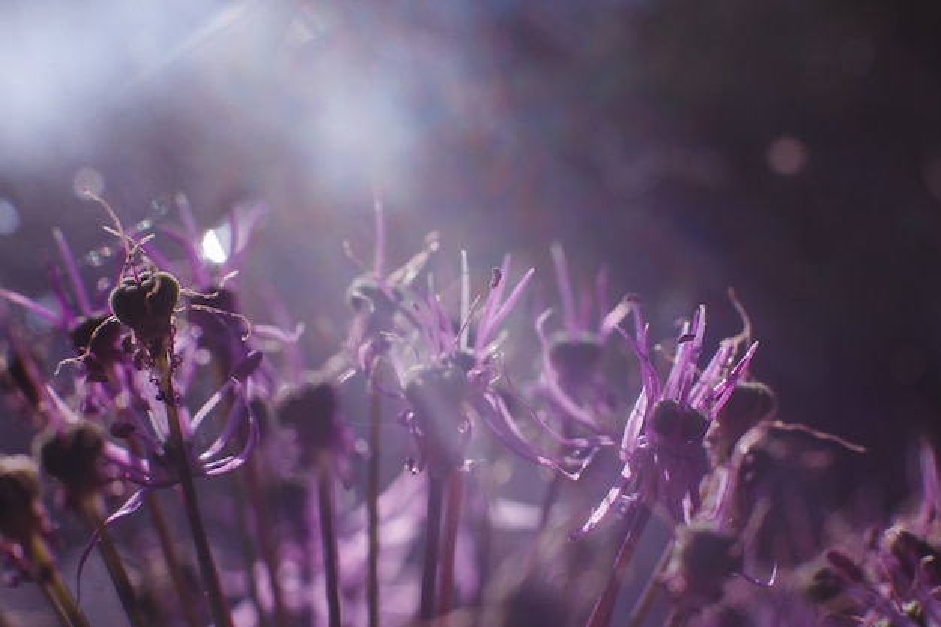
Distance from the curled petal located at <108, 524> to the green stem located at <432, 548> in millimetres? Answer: 28 millimeters.
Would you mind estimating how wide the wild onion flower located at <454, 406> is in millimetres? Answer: 16 millimeters.
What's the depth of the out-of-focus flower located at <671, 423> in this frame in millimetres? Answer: 115 millimeters.
